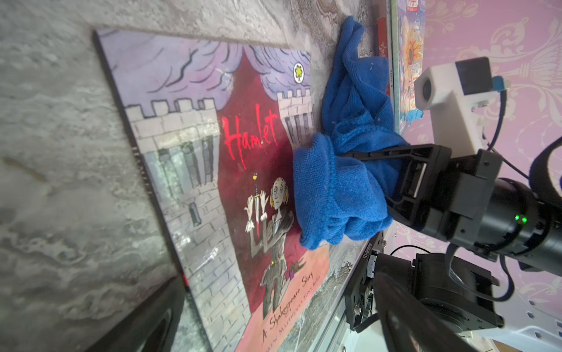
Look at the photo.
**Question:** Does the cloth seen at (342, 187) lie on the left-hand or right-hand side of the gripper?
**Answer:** right

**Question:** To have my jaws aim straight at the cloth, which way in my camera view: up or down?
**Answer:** up

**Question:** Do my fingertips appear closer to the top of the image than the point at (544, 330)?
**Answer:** yes

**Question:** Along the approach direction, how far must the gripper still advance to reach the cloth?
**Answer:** 6.4 cm

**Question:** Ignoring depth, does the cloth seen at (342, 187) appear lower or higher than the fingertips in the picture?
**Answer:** higher

